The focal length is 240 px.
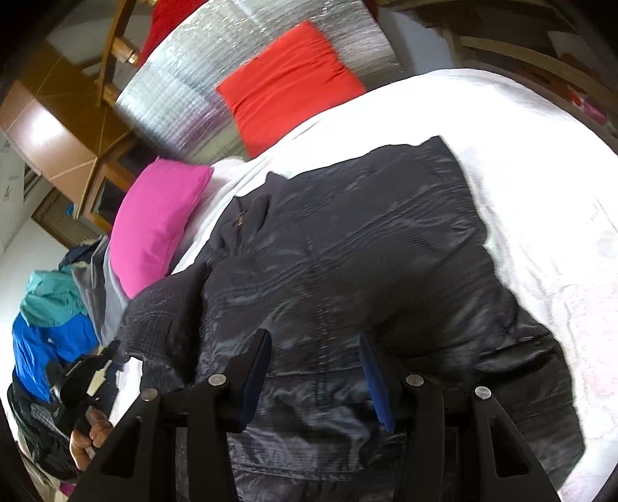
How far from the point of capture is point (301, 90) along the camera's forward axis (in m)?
0.52

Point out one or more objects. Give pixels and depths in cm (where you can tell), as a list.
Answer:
- dark quilted jacket (348, 263): 17.4 cm
- silver foil panel (182, 97): 62.1 cm
- white bed (541, 162)
- red pillow (290, 81): 52.2 cm
- pink pillow (155, 224): 42.6 cm

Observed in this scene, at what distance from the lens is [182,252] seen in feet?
1.68

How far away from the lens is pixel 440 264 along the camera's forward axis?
12.9 centimetres

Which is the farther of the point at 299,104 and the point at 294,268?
the point at 299,104

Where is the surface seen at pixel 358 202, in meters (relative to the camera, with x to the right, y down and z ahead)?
(0.040, -0.059, 0.199)

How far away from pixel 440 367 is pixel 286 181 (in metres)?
0.30

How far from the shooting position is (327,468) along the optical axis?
0.12 m

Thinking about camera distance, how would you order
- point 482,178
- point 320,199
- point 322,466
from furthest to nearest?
point 320,199 > point 482,178 > point 322,466

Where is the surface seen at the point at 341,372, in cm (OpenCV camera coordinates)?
(1.8, 6.4, 13.8)

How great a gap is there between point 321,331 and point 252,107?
0.72 meters

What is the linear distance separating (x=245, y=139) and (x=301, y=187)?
1.601 feet

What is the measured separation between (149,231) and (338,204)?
437mm

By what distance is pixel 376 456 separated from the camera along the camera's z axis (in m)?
0.11

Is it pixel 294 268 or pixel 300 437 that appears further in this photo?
pixel 294 268

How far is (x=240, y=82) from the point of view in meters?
0.57

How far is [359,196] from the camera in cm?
20.2

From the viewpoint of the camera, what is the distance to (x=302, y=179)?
0.30m
